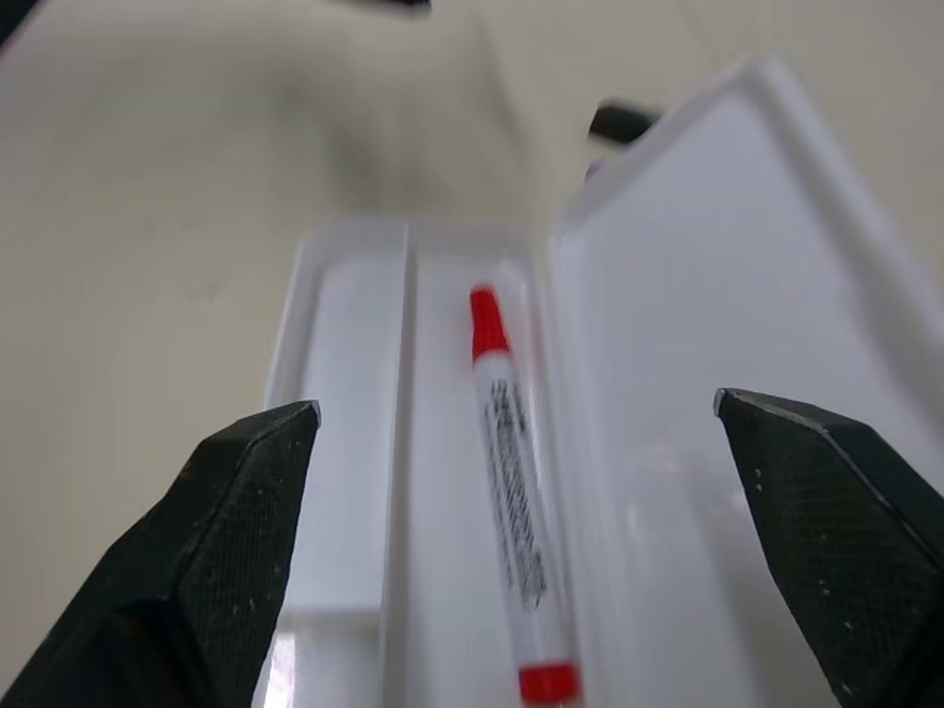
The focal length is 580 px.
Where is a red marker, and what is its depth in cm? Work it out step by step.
Position in the image: (508, 486)
Edges: (491, 499), (537, 491)
Span in the image = √((537 − 491)² + (499 − 491)²) = 47 px
Physical span ≈ 1.4 cm
Depth = focal length × physical span / span in the image = 580 × 1.4 / 47 = 17.3 cm
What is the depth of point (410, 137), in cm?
28.1
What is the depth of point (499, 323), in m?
0.202
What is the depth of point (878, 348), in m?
0.113
